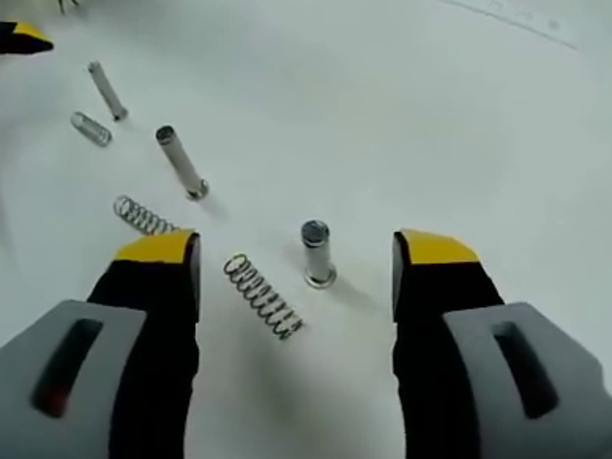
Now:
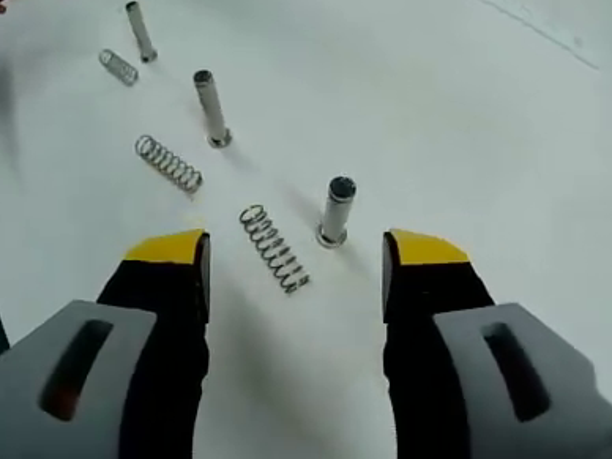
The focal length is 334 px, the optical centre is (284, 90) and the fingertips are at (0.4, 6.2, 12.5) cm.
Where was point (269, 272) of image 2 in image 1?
[260, 321]
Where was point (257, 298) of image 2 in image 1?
[252, 346]
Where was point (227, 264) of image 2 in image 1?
[218, 313]
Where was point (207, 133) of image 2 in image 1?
[183, 186]
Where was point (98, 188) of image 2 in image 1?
[84, 252]
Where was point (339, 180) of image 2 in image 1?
[312, 224]
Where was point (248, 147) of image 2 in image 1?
[224, 196]
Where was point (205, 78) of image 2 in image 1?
[168, 134]
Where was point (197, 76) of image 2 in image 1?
[160, 133]
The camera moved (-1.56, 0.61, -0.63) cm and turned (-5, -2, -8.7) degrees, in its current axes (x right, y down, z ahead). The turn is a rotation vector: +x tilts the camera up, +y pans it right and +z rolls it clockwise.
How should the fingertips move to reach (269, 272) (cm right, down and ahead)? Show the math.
Same point in image 1: (260, 321)
Lens distortion: too large to triangulate
Depth: about 15.5 cm
Right of the camera: about -0.8 cm
Down from the camera: about 9.5 cm
Offset = (right, down, depth) - fingertips = (-0.8, 9.5, 15.5) - (0.4, 6.2, 12.5) = (-1.2, 3.3, 3.0) cm
Between the fingers? no
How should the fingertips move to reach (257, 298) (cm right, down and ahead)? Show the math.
Same point in image 1: (252, 346)
Lens distortion: too large to triangulate
Depth: about 14.5 cm
Right of the camera: about -1.4 cm
Down from the camera: about 10.6 cm
Offset = (right, down, depth) - fingertips = (-1.4, 10.6, 14.5) - (0.4, 6.2, 12.5) = (-1.8, 4.4, 2.0) cm
Between the fingers? no
